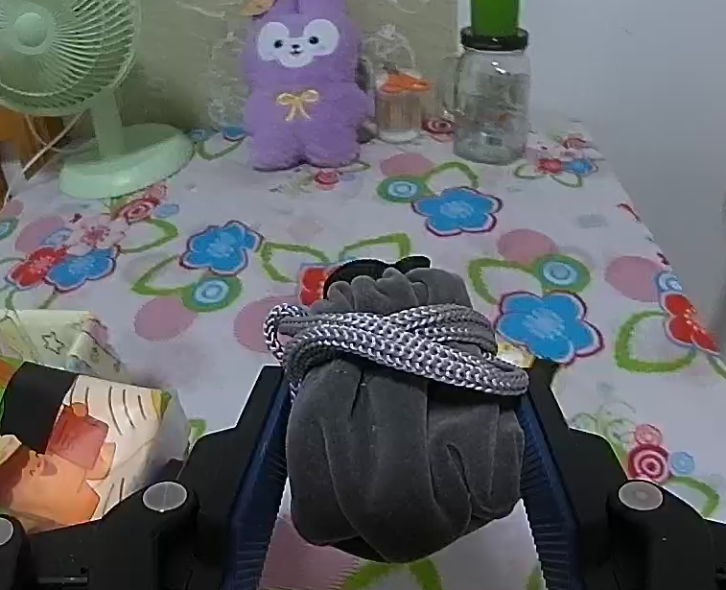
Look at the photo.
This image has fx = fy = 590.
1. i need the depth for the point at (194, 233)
0.550 m.
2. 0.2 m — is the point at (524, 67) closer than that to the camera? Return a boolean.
False
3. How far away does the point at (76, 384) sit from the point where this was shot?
0.126 m.
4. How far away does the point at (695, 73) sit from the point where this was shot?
0.681 m.
